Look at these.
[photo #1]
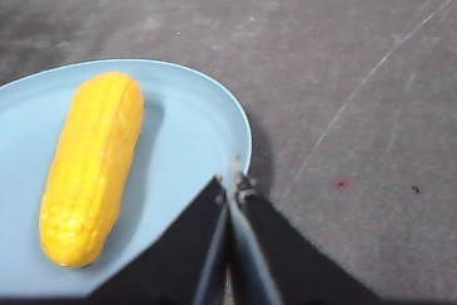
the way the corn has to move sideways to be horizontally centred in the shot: right.
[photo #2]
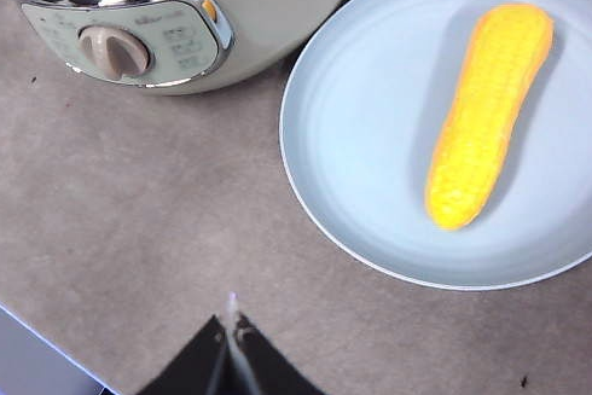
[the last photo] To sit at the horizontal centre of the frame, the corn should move left.
